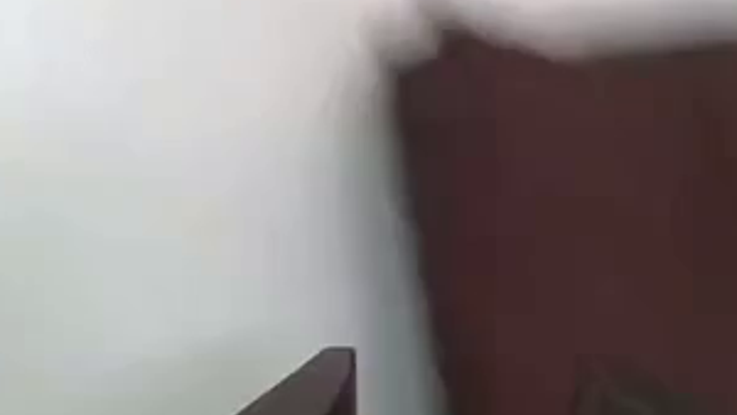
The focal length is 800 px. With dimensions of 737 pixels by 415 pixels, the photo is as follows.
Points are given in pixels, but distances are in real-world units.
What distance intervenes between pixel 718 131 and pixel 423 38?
7.5 cm

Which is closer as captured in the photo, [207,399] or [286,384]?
[286,384]

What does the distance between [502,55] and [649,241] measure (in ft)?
0.173

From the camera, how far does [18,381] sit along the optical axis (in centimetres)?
13.6

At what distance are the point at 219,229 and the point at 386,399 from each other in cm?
4.5

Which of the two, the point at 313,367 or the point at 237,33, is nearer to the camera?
the point at 313,367

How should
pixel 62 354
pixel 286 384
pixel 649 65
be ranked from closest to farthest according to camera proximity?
pixel 286 384 → pixel 62 354 → pixel 649 65

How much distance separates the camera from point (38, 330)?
139 millimetres

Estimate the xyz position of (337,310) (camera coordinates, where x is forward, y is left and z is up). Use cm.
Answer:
(15.4, 0.6, -2.0)

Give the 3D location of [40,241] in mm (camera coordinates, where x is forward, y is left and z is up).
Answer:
(143, 58, -6)

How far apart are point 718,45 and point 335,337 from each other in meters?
0.121

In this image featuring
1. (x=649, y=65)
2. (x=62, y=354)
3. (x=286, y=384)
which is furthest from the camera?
(x=649, y=65)

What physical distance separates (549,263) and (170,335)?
7.8 cm

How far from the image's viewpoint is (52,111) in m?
0.151

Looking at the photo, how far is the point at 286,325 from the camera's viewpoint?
5.93 inches

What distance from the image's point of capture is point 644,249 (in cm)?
17.4

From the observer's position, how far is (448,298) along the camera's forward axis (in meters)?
0.160

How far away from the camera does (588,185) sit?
0.574 ft

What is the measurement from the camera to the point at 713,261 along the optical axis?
0.582ft

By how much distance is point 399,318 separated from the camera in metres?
0.156

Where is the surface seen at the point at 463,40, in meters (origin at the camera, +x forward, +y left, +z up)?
(0.177, -0.021, 0.037)

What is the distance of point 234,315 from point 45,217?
38mm

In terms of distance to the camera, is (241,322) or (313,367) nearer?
(313,367)
